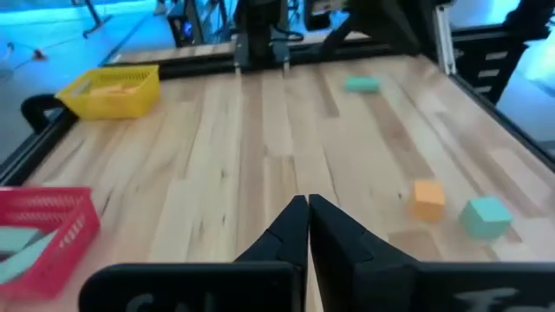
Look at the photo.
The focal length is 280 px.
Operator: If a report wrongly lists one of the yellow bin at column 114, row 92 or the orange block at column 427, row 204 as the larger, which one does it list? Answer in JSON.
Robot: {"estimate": "the orange block"}
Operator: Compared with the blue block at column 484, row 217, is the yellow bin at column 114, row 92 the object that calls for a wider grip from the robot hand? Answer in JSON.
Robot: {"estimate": "yes"}
